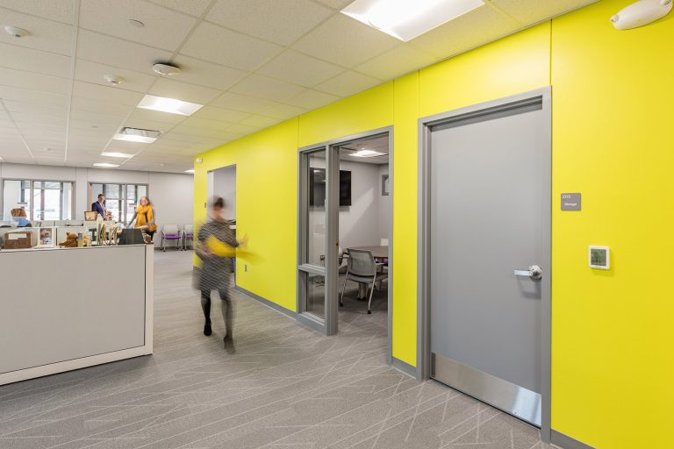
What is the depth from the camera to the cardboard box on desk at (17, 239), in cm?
343.5
